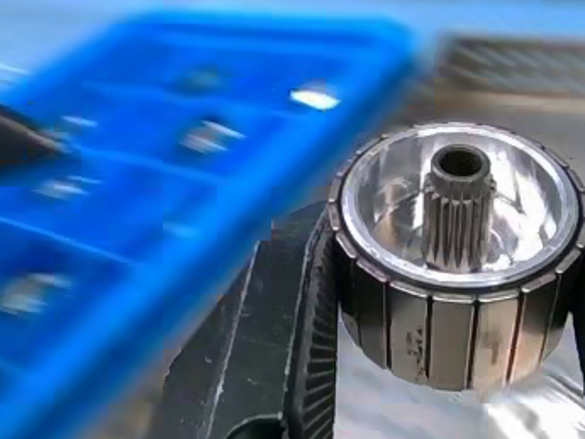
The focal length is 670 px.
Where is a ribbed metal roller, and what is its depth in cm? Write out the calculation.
Pixel: (460, 219)
Edges: (417, 382), (481, 126)
Apparent size = sqrt((481 - 417)**2 + (382 - 126)**2) = 264 px
Real size ~ 3.6 cm
Depth = focal length * real size / apparent size = 670 * 3.6 / 264 = 9.1 cm
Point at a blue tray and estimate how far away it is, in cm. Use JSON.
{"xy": [53, 282], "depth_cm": 27.9}
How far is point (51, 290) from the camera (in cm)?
27.6
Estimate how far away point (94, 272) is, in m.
0.279
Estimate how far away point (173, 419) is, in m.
0.060
